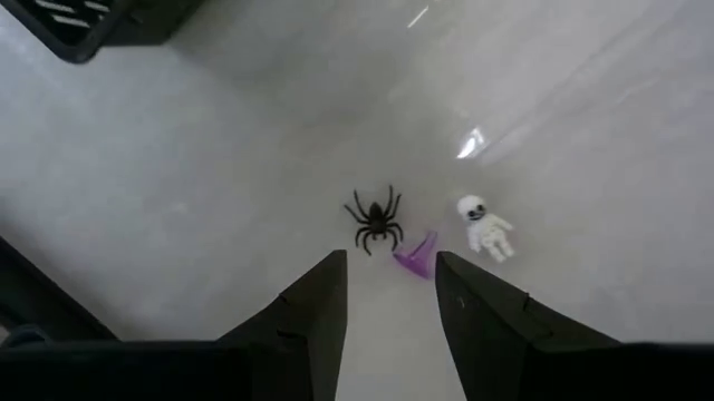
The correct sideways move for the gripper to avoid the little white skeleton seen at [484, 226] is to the left.
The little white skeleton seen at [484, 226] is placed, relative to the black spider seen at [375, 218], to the right in this shot.
